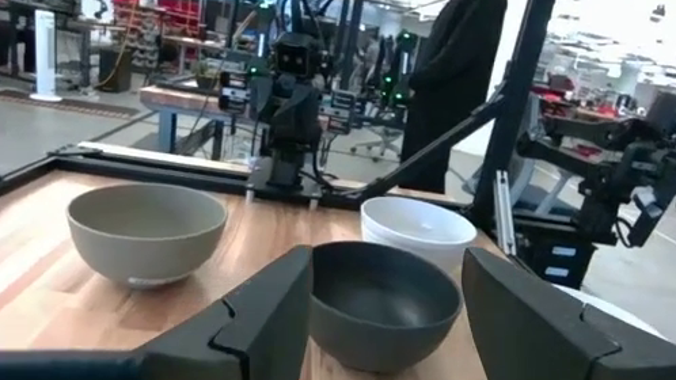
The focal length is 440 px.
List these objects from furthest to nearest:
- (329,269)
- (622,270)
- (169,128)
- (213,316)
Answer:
(622,270), (169,128), (329,269), (213,316)

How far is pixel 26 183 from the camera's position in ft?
2.122

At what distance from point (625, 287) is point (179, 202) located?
3158mm

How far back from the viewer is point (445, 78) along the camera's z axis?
1741 millimetres

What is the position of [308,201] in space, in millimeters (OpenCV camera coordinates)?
(-49, 20, 758)

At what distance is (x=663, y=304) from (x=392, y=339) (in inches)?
123.13

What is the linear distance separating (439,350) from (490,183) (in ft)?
1.400

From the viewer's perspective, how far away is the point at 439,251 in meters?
0.509

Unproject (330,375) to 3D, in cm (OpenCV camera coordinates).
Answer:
(-0.6, 15.8, 37.4)

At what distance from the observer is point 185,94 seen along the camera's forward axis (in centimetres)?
176.5

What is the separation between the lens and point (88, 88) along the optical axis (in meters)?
4.722

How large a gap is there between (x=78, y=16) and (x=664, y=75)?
230.39 inches

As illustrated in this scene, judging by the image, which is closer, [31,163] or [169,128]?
[31,163]

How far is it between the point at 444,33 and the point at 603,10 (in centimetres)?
325.9

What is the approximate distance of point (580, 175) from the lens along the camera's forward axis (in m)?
0.888

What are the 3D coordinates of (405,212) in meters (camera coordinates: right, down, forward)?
(0.098, 0.033, 0.638)

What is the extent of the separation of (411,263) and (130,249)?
26.8cm

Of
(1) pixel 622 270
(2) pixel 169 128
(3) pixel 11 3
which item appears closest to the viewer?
(2) pixel 169 128

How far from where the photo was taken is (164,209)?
0.521 meters

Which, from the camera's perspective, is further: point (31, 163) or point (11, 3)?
point (11, 3)

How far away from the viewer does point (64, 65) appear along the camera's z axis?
4.661 meters

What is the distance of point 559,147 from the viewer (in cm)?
99.6

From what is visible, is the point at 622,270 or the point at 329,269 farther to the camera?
the point at 622,270
